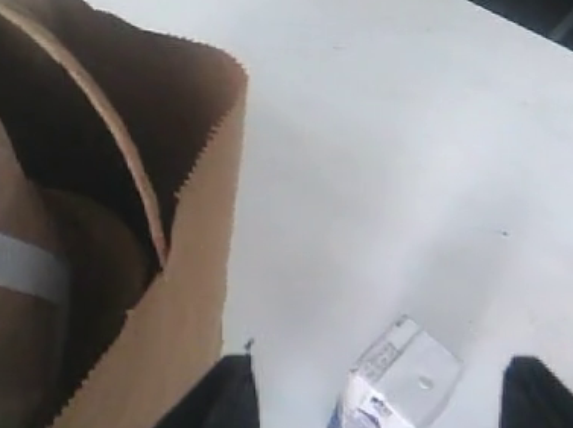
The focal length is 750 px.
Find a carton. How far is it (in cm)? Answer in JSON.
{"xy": [398, 399], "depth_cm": 35.9}
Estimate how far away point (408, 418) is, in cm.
35.7
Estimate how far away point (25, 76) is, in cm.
27.4
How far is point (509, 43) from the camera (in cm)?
65.2
